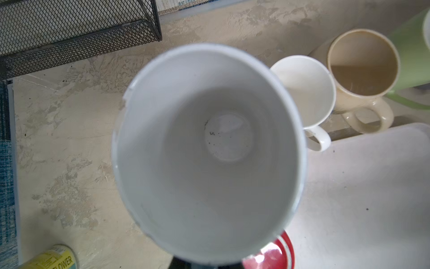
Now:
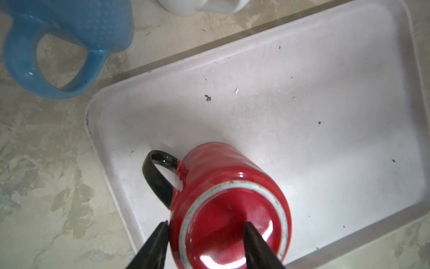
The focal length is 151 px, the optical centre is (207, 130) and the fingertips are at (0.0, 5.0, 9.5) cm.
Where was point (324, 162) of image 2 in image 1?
[371, 242]
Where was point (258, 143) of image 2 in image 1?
[316, 217]
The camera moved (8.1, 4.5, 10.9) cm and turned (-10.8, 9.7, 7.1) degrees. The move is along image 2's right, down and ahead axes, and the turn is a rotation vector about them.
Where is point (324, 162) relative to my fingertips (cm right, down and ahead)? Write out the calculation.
Match in image 1: (371, 242)
Lens distortion: small, but non-square pixels can throw off triangulation
Depth by eye ~ 18.0 cm
Right of the camera ~ 14.0 cm
Down from the camera ~ 3.6 cm
Offset = (right, down, depth) - fingertips = (14.0, 3.6, 18.0) - (0.0, 5.0, 9.5) = (14.0, -1.4, 8.5) cm
Is that point where the fingertips would close? no
